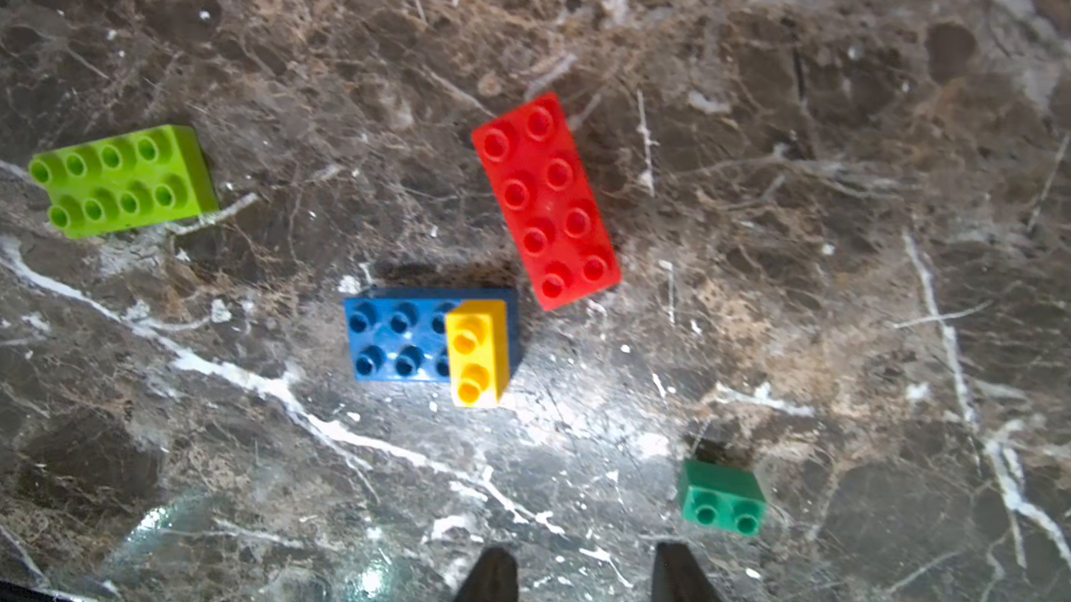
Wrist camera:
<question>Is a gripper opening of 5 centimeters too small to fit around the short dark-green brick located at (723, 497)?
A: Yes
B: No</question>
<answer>B</answer>
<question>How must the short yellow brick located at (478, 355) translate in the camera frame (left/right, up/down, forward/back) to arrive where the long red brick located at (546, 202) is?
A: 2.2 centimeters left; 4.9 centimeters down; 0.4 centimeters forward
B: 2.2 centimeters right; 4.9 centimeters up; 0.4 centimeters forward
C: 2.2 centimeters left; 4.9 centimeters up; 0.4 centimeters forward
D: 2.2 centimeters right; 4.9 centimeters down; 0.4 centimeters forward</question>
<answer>B</answer>
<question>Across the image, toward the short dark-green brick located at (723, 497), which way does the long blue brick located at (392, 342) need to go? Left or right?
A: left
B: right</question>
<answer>B</answer>
